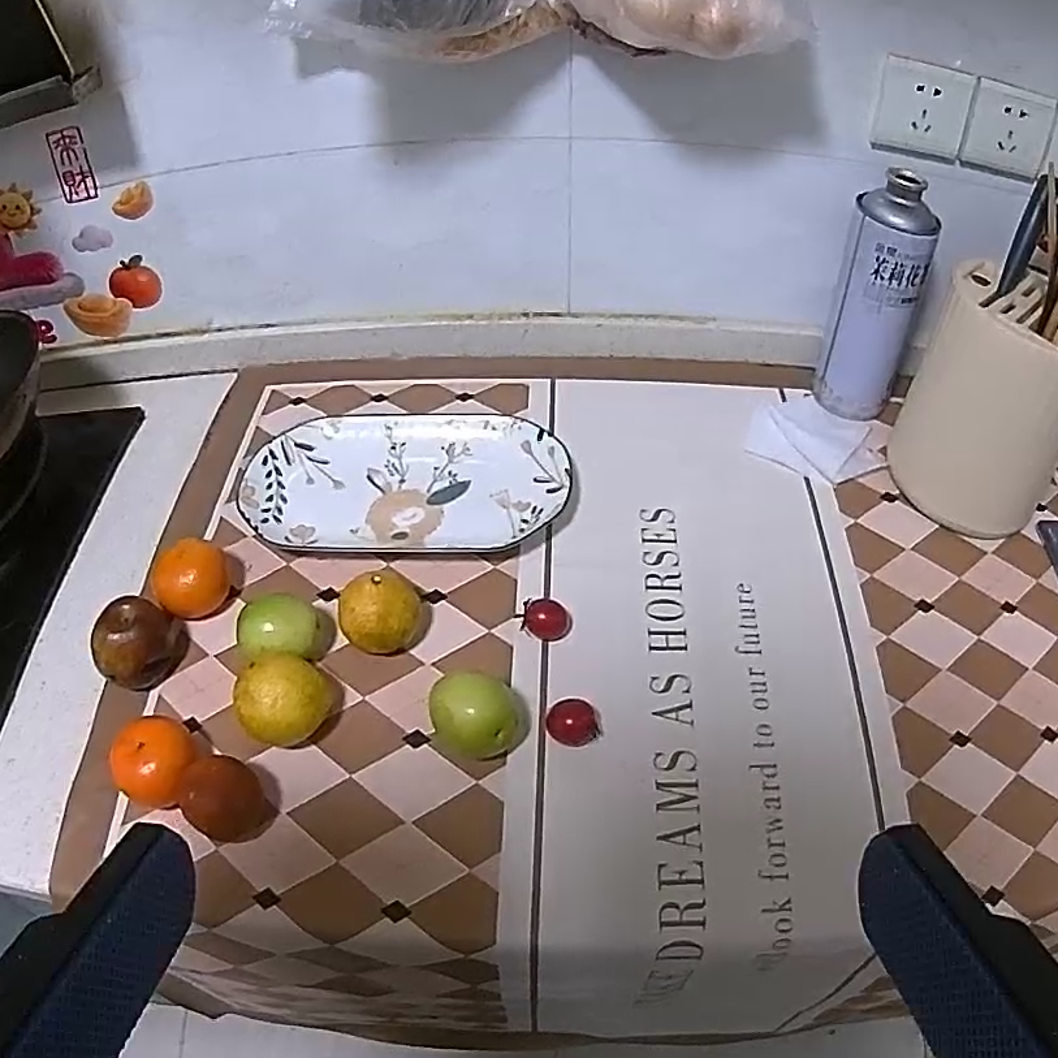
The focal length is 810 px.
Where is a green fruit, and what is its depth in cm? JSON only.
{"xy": [476, 717], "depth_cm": 49.6}
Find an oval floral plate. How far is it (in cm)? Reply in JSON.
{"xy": [339, 483], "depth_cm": 67.5}
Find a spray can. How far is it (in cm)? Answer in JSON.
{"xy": [895, 229], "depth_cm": 56.5}
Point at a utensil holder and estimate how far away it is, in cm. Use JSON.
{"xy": [997, 400], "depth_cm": 53.2}
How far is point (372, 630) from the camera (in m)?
0.547
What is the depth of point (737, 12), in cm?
42.4
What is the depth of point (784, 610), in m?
0.590
